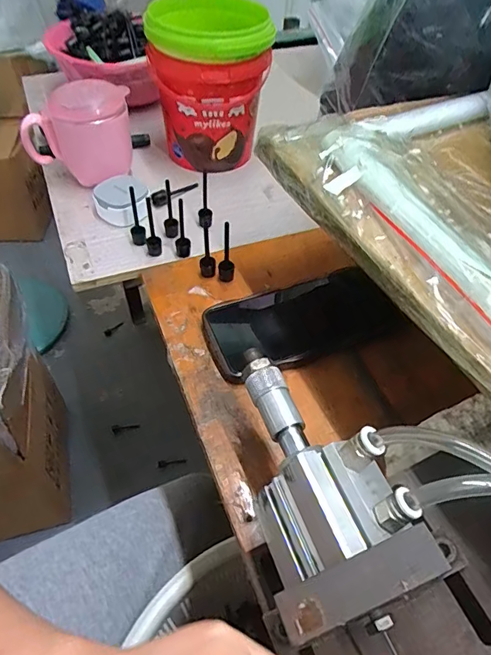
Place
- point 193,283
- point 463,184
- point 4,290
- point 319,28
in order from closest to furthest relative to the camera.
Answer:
1. point 463,184
2. point 193,283
3. point 319,28
4. point 4,290

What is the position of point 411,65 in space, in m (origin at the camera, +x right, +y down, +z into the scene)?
(0.148, -0.234, 0.407)

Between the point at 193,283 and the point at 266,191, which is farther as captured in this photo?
the point at 266,191

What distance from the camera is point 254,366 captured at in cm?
28.4

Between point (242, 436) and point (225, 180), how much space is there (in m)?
0.331

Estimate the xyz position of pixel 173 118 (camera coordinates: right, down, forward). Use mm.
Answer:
(-81, -235, 511)

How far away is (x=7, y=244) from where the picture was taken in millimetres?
1483

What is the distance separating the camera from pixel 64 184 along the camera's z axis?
527mm

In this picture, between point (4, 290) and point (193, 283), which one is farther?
point (4, 290)

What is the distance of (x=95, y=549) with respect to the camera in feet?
1.396

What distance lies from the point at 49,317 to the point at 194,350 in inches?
39.03

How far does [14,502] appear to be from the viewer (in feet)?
2.770

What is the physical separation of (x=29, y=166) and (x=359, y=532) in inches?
55.79

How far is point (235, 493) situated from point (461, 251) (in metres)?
0.204

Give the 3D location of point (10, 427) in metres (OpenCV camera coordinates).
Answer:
(-0.343, 0.146, 0.666)

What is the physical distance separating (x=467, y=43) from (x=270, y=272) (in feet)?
0.827

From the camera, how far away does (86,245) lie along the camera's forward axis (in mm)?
465

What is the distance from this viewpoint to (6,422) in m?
0.658

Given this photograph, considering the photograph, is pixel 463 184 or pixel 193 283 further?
pixel 193 283

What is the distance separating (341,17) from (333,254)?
0.427m

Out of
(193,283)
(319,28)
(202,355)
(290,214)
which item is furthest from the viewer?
(319,28)

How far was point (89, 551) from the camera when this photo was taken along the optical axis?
0.423 meters

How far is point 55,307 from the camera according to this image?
1273 millimetres
